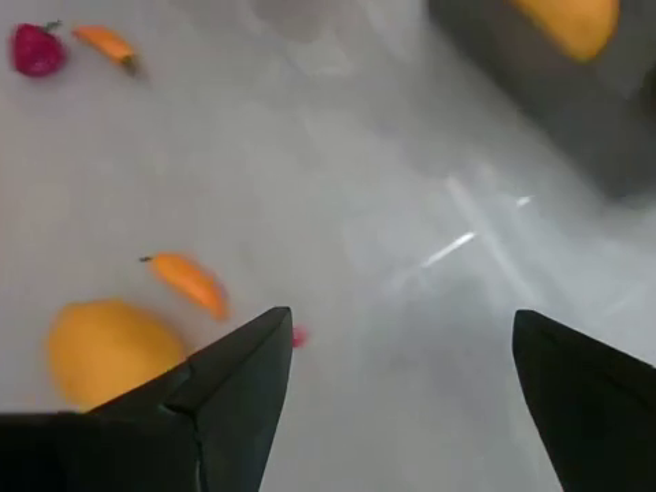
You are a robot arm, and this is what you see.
farther of pixel (458, 409) and pixel (73, 45) = pixel (73, 45)
depth of pixel (66, 40) (cm) = 31.8
line length pixel (66, 40) to pixel (286, 96) (cm) = 17.0
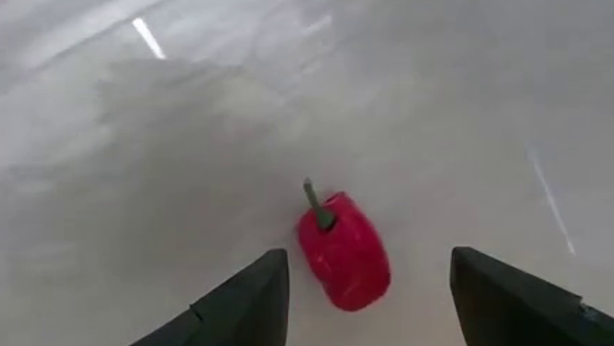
farther of pixel (473, 303) and pixel (611, 170) = pixel (611, 170)
depth of pixel (399, 185) (cm) = 15.2
line length pixel (193, 275) to pixel (210, 140) (cm) = 4.1
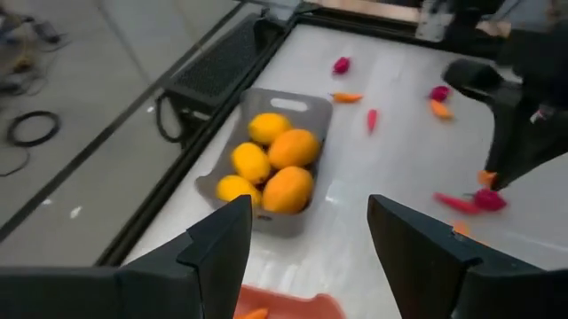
farther of pixel (190, 19) and pixel (514, 224) = pixel (190, 19)
depth of pixel (442, 164) (cm) = 44.1
line length pixel (514, 224) to pixel (95, 223) (cm) = 153.7
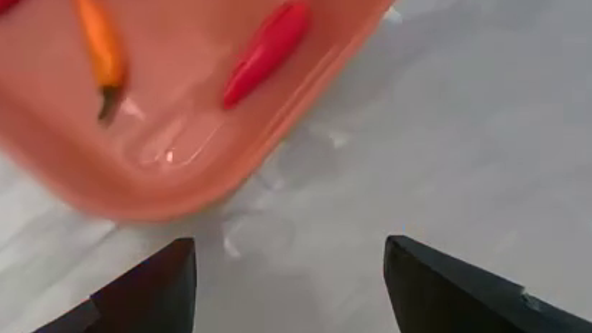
farther of pixel (569, 68) and pixel (411, 327) = pixel (569, 68)
depth of pixel (540, 49) (cm) = 24.7
line length pixel (569, 68) to pixel (334, 303) (cm) = 16.8
